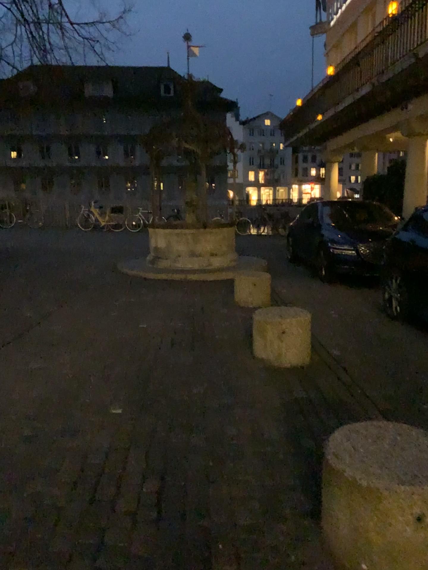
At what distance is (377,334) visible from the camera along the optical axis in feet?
15.7

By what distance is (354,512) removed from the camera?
1.59 meters

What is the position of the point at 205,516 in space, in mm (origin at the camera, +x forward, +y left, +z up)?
(1966, 33, -991)

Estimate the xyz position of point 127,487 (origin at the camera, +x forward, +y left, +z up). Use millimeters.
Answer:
(2160, 393, -956)

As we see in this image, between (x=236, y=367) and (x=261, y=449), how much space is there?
130 centimetres

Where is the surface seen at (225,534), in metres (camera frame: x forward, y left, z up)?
(1.86, -0.05, -1.01)

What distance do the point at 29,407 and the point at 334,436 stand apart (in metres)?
2.04

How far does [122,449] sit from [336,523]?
1.24 metres

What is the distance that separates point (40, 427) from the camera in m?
2.73

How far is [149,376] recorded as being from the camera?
3.55m

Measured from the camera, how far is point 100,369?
3678 millimetres

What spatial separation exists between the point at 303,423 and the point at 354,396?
60cm

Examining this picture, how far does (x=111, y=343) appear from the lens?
4.35 m

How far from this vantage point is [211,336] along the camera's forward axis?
15.1 feet

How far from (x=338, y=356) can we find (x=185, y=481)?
7.42ft

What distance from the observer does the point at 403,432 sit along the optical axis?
1.83 meters

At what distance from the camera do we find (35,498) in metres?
2.07
